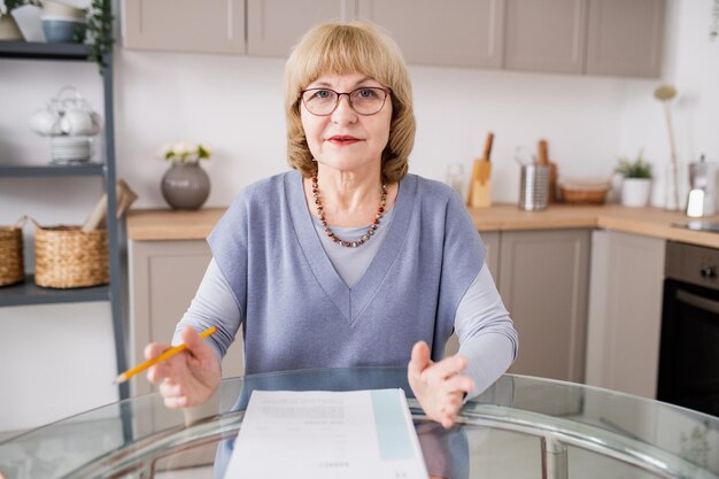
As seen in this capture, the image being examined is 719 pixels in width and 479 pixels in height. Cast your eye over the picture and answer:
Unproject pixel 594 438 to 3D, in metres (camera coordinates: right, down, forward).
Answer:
(0.39, 0.33, 1.18)

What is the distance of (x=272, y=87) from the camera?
308 centimetres

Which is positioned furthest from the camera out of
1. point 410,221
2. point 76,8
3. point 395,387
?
point 76,8

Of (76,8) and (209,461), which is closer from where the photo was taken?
(209,461)

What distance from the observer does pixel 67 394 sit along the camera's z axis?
298cm

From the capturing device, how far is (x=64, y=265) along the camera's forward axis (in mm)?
2547

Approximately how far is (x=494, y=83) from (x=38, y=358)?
2.39 metres

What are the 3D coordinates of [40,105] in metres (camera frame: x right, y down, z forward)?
(-1.24, -0.52, 2.76)

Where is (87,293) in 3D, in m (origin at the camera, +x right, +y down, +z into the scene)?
(-0.97, 0.19, 2.54)

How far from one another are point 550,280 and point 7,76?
2322mm

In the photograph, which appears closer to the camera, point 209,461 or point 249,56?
point 209,461

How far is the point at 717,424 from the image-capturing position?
1196 mm

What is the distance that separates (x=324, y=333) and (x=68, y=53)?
1603 millimetres

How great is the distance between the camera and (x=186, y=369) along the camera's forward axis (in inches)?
45.3

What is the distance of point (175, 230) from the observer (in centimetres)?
249

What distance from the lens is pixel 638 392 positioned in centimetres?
288

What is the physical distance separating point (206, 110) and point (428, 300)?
1.83 meters

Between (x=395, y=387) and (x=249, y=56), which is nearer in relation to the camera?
(x=395, y=387)

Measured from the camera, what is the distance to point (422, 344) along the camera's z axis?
110 centimetres

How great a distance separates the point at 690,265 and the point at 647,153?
1.13 metres

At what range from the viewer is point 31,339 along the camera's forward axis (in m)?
2.91

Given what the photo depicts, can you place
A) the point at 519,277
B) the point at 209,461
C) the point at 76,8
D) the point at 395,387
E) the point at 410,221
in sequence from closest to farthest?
the point at 209,461 < the point at 395,387 < the point at 410,221 < the point at 76,8 < the point at 519,277

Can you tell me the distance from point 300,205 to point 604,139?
261 cm
